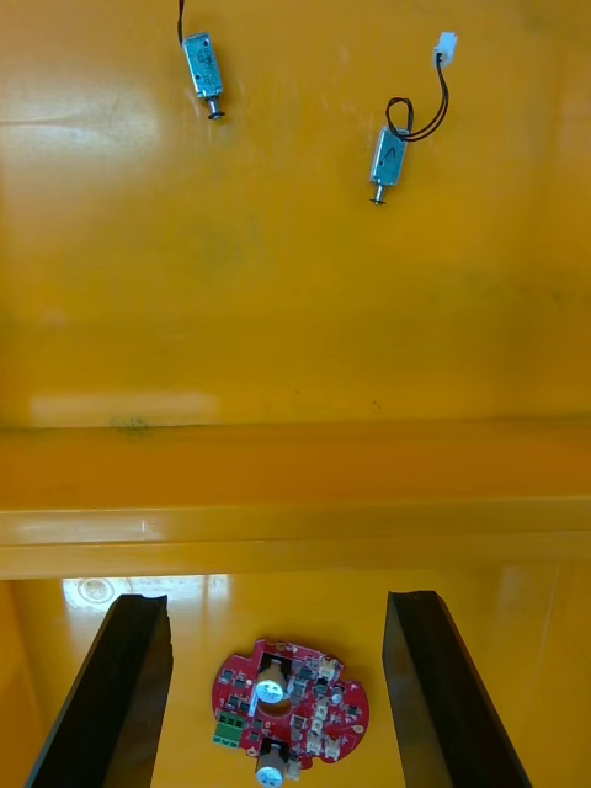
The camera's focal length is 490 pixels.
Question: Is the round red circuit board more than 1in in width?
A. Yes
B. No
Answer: A

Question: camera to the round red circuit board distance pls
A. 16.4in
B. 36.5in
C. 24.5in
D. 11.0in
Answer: D

